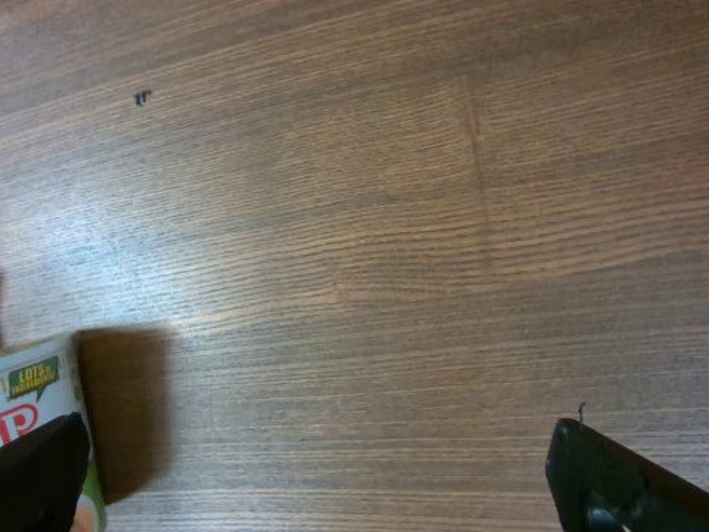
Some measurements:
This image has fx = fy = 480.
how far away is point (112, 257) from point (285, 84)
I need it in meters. ~0.137 m
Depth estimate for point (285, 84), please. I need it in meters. ~0.247 m
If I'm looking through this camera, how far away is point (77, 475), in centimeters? ~8.7 cm
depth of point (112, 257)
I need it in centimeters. ~26.3 cm
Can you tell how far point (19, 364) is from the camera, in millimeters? ~203 mm
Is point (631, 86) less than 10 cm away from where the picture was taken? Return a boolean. false
